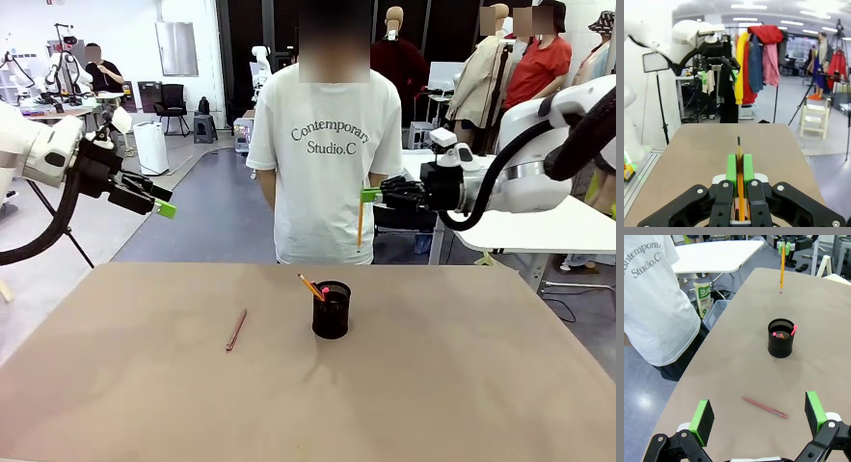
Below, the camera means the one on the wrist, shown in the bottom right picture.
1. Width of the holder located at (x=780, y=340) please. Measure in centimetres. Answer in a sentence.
The width of the holder located at (x=780, y=340) is 7.4 centimetres.
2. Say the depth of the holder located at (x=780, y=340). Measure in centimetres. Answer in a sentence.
Looking through the camera, the holder located at (x=780, y=340) is about 48.2 centimetres away.
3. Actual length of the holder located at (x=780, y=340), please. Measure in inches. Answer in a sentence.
In real life, the holder located at (x=780, y=340) is about 4.9 inches long.
